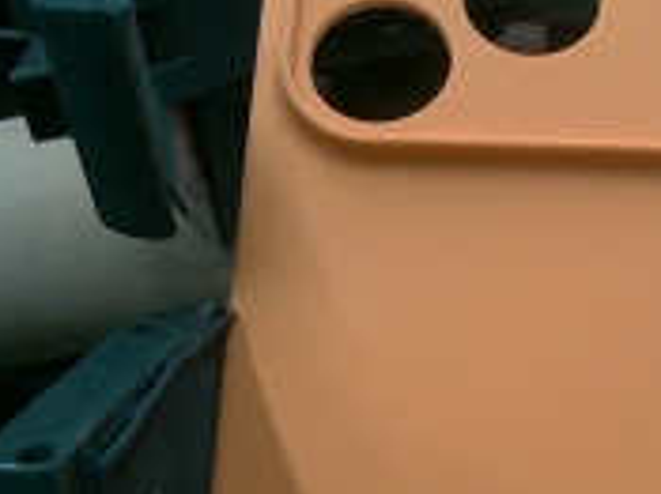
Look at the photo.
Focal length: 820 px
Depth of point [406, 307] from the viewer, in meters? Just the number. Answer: 0.082
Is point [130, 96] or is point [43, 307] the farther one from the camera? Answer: point [43, 307]
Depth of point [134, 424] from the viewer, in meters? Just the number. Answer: 0.068
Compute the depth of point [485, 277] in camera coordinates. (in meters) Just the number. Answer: 0.081
